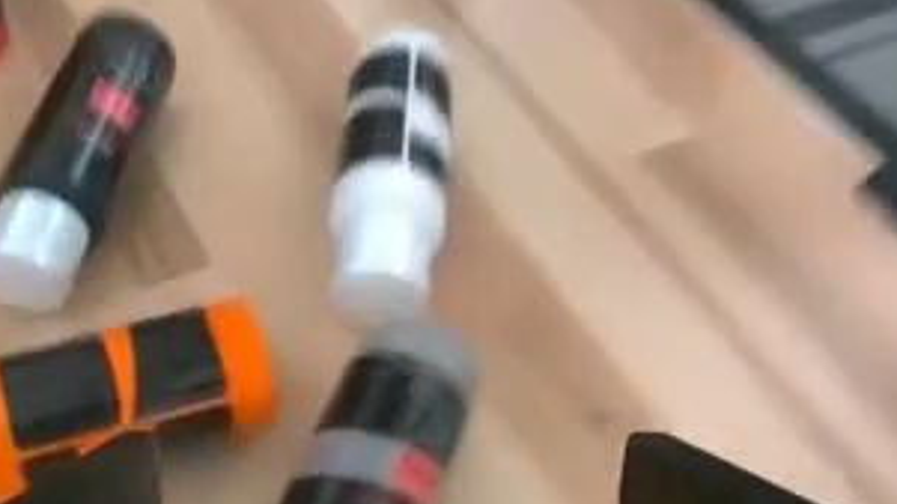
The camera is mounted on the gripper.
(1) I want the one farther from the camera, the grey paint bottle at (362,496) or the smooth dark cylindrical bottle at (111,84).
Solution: The smooth dark cylindrical bottle.
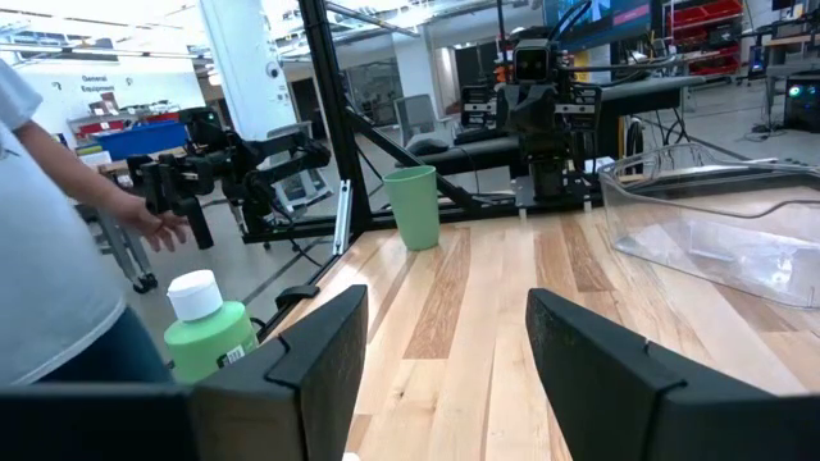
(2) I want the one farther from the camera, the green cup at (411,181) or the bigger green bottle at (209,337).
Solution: The green cup.
